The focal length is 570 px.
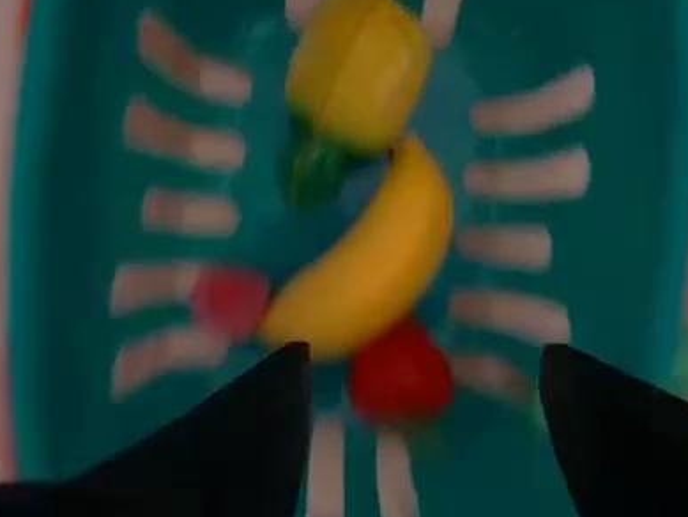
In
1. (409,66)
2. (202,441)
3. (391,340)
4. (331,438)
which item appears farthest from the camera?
(331,438)

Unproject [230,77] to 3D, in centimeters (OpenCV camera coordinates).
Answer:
(-4.3, -7.0, 22.5)

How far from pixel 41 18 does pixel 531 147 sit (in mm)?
155

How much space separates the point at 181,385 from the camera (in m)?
0.217

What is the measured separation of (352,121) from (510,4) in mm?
65

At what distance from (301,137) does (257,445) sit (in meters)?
0.162

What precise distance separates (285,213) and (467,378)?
0.333 ft

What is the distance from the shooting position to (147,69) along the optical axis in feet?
0.610

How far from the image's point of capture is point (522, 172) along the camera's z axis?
21.2 centimetres

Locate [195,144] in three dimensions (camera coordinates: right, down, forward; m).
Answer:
(-0.057, -0.044, 0.227)

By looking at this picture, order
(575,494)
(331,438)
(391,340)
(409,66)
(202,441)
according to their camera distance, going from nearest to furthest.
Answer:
(202,441), (575,494), (409,66), (391,340), (331,438)

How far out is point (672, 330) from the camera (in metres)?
0.142

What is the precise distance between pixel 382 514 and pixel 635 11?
17.8cm

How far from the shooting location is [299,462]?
94 millimetres

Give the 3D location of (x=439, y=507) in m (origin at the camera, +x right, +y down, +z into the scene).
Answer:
(0.034, 0.088, 0.199)

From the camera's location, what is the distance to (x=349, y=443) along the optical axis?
0.768 feet

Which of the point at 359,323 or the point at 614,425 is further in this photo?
the point at 359,323

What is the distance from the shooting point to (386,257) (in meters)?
0.182

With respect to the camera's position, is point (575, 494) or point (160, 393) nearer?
point (575, 494)

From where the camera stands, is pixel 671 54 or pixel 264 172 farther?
pixel 264 172

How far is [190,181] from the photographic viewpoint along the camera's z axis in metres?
0.226

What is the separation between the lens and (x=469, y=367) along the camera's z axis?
0.779 ft

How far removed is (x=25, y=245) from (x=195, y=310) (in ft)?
0.286
